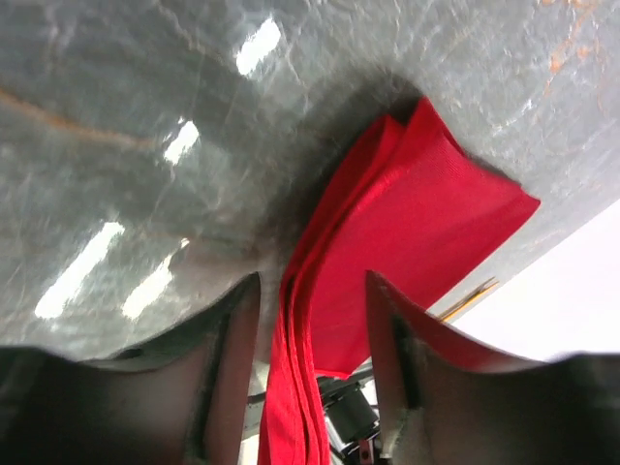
What's the depth to the surface at [526, 177] (millimeters)? Answer in a sentence.
The camera's distance to the surface at [526, 177] comes out to 263 mm.
Compared with the surface at [375, 140], is the surface at [34, 61] closer to the camera? Yes or no?
yes
The surface at [592, 261] is less than 300 mm from camera, true? Yes or no?
no
Distance between the surface at [375, 140] and the surface at [34, 61] please
Report lengths in millimeters. Answer in a sentence.
In the real scene, the surface at [375, 140] and the surface at [34, 61] are separated by 90 mm, point to point.
Which is farther away in this picture, the surface at [375, 203] or the surface at [590, 186]? Answer in a sentence.
Comparing the surface at [590, 186] and the surface at [375, 203], the more distant object is the surface at [590, 186].
Determine whether the surface at [443, 112] is located at a distance greater than 80 mm from the camera. Yes or no?
yes
Between the surface at [443, 112] and the surface at [526, 177], how far is it (millimeters)? Answer in a sentence.
Going straight from the surface at [526, 177] to the surface at [443, 112] covers 156 mm.
